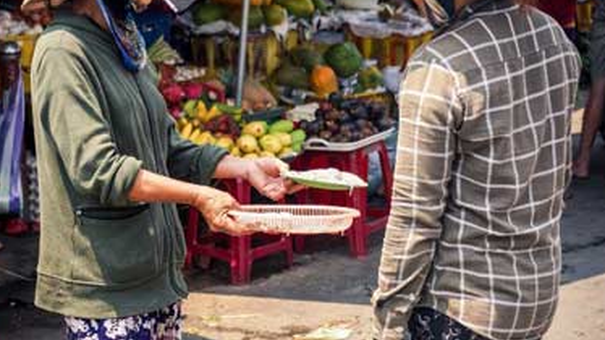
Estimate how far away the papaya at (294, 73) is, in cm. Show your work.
Edges: (274, 75), (309, 75)
Physical span ≈ 26.2 cm
Span in the image = 309 − 274 = 35 px
Focal length ≈ 1110 px
Distance from the camera = focal length × physical span ÷ span in the image = 1110 × 26.2 ÷ 35 = 830.9 cm
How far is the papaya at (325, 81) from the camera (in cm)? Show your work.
Edges: (324, 64), (324, 99)
Physical span ≈ 25.7 cm
Span in the image = 99 − 64 = 35 px
Distance from the camera = focal length × physical span ÷ span in the image = 1110 × 25.7 ÷ 35 = 815.1 cm
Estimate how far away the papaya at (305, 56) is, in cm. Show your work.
Edges: (299, 44), (318, 64)
Physical span ≈ 21.3 cm
Span in the image = √((318 − 299)² + (64 − 44)²) = 28 px
Distance from the camera = focal length × physical span ÷ span in the image = 1110 × 21.3 ÷ 28 = 844.4 cm
